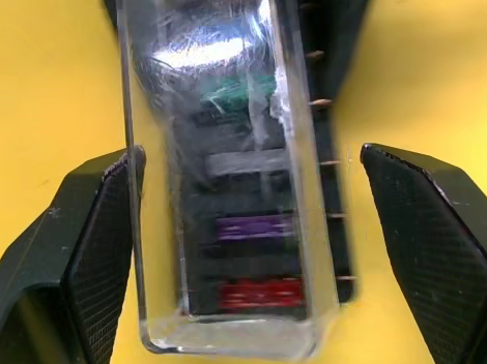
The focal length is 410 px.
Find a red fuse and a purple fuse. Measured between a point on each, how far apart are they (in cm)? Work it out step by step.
Red fuse: pixel (277, 293), depth ~ 8.5 cm
Purple fuse: pixel (268, 225), depth ~ 8.7 cm
Gap in the image plane ~ 1.4 cm
Depth gap = 8.7 - 8.5 = 0.2 cm
Straight-line distance = sqrt(gap in the image plane**2 + depth gap**2) = sqrt(1.4**2 + 0.2**2) = 1.4 cm
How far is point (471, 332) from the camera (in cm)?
6.1
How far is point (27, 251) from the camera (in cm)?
6.3
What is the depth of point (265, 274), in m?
0.087
